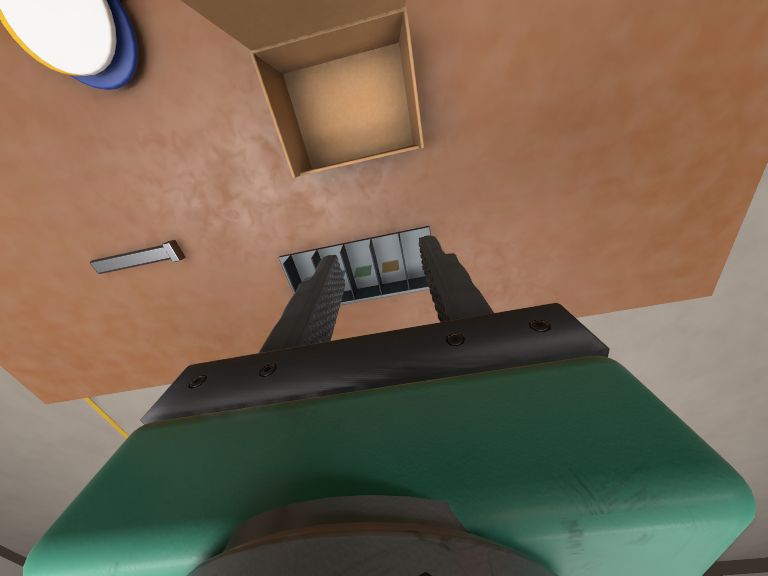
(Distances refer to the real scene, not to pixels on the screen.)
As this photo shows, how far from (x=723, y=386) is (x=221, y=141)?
9.965 ft

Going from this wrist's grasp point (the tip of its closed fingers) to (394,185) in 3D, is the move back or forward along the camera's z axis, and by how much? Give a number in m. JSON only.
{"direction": "forward", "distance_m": 0.258}

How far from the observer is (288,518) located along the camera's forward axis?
0.04 m

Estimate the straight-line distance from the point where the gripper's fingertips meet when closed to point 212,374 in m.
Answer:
0.12

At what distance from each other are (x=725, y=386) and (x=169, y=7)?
314.2 centimetres

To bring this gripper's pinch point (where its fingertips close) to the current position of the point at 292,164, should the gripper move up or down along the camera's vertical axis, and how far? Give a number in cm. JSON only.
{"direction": "up", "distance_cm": 13.9}

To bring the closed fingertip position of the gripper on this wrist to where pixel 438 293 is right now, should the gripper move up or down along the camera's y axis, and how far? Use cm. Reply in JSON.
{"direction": "down", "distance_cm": 2.0}

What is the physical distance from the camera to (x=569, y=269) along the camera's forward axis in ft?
1.69

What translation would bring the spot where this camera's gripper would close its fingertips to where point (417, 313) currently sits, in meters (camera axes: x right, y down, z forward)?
(0.072, 0.071, 0.376)

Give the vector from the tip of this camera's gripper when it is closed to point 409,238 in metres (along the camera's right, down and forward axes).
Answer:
(0.047, -0.070, 0.292)

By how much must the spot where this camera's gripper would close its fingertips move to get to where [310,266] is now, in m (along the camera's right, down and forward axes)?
(-0.134, -0.022, 0.317)

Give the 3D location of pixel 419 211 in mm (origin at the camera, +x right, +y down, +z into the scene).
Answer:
(61, -131, 463)

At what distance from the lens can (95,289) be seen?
0.53 m

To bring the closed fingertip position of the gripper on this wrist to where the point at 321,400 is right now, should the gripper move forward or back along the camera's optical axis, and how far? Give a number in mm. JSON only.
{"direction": "back", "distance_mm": 126}

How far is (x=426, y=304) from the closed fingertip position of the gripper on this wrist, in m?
0.38

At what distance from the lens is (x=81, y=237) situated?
0.48m

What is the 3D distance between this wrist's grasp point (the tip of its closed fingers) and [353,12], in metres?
0.26

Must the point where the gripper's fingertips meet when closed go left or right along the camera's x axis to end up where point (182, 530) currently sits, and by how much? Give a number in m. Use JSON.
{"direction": "left", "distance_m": 0.029}

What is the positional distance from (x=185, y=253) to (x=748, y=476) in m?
4.33

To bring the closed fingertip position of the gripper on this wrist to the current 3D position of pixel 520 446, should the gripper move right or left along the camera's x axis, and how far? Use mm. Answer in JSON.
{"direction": "right", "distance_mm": 24}
